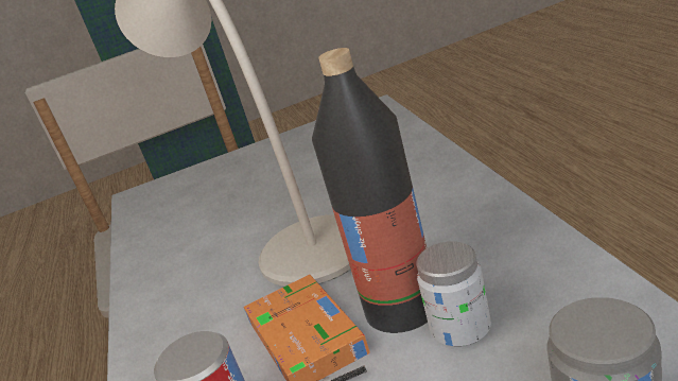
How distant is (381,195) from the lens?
0.659m

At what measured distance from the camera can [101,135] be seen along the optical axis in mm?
1601

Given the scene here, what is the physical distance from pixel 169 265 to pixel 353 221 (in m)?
0.435

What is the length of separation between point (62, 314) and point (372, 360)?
73.90 inches

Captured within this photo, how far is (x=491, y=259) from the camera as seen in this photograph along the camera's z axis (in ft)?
2.670

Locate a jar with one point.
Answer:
(453, 293)

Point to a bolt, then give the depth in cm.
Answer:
[342,378], 68.3 cm

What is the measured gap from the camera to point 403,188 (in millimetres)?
673

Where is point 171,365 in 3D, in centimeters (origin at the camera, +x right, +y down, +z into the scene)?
(-15.6, 16.3, 61.0)

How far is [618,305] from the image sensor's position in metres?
0.532

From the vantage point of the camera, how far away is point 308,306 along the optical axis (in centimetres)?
77.8

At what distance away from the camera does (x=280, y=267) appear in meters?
0.885

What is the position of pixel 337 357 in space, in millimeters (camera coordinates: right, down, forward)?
(-1, 178, 703)

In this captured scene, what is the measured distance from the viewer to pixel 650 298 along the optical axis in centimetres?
68.8

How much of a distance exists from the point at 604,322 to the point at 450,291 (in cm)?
16.7
